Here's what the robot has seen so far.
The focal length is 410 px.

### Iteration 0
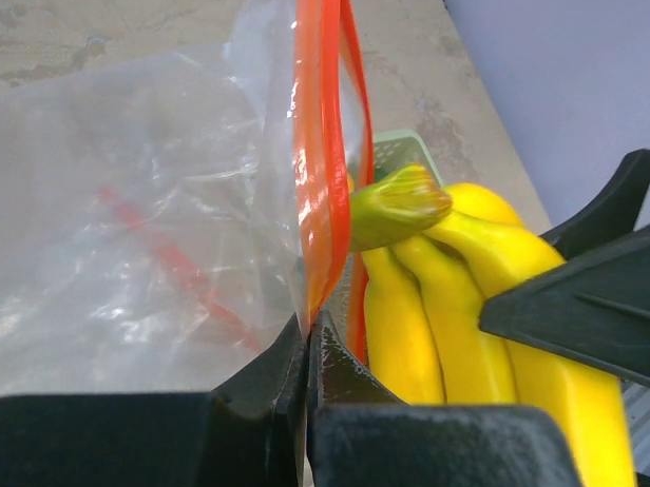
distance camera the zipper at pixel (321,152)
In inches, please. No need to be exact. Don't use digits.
five inches
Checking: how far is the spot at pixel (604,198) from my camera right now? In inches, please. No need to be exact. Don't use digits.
nine inches

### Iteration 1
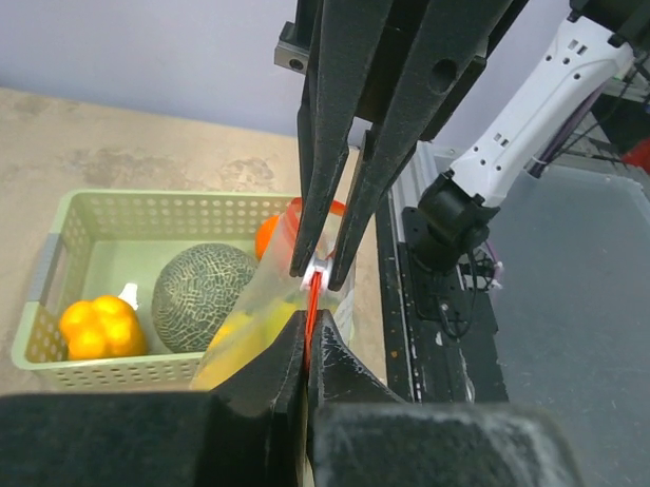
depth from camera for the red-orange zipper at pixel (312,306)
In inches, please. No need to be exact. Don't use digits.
five inches
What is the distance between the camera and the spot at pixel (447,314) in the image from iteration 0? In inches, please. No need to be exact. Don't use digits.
seven inches
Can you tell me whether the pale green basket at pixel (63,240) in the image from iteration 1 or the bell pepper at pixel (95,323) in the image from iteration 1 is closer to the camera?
the bell pepper
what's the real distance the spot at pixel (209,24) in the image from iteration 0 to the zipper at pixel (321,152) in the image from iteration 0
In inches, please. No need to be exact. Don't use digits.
eighteen inches
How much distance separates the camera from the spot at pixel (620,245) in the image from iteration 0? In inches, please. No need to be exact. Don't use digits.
six inches
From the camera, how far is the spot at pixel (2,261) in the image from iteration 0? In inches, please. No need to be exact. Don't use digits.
thirteen inches
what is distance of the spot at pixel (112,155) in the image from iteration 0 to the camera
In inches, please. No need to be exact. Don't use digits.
fifteen inches
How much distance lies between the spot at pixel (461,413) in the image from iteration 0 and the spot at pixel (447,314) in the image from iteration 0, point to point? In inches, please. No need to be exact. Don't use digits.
six inches
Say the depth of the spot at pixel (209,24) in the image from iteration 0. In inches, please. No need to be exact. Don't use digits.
nineteen inches
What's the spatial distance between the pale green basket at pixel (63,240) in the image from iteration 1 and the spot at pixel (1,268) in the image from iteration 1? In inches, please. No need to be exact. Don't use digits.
four inches
